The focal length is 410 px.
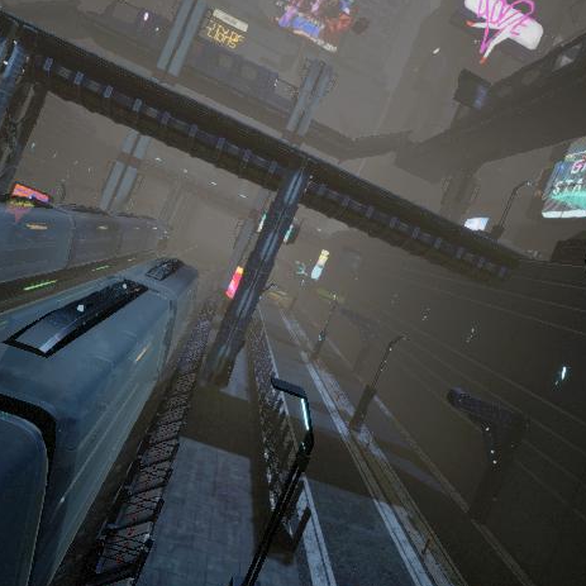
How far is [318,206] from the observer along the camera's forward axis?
2042 cm

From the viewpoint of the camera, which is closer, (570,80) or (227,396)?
(227,396)

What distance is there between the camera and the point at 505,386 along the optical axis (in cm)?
1948

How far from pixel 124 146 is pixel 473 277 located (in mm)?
34585

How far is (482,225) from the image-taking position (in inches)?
2078

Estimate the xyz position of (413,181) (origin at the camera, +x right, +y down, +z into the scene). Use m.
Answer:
(22.89, -21.44, 75.02)

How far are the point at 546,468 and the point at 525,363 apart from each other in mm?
4664

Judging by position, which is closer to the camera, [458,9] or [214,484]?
[214,484]

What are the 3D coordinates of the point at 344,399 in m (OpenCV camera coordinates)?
(3.43, 6.81, 27.18)

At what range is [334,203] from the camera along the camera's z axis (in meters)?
20.0

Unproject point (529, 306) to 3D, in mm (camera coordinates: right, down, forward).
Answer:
(11549, 587, 19691)

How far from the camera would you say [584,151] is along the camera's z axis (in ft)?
112

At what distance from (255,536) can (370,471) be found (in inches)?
325

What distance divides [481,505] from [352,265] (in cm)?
3038

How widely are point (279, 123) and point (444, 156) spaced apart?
60.0 ft

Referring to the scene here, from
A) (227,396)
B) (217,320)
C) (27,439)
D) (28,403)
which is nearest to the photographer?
(27,439)

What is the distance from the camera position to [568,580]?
564 inches

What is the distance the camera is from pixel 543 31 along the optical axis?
55.0 metres

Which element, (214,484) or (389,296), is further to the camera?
(389,296)

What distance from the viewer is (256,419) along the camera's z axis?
1779 centimetres

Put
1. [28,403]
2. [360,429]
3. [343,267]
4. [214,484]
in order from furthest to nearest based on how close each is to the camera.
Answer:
[343,267] > [360,429] > [214,484] > [28,403]

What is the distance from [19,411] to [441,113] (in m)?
83.4

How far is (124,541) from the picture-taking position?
915 centimetres
